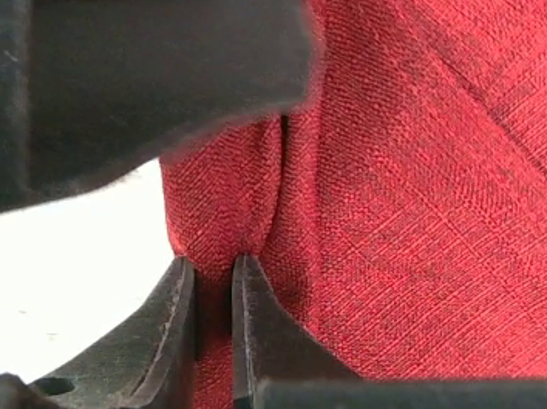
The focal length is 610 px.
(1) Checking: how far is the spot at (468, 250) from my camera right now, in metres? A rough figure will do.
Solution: 0.14 metres
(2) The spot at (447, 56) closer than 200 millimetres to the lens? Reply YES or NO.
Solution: YES
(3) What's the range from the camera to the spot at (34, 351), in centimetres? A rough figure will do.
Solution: 17 centimetres
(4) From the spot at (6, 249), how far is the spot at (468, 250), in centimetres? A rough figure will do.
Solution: 12 centimetres
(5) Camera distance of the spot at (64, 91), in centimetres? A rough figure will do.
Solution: 7 centimetres
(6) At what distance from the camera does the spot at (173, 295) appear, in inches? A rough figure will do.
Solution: 5 inches
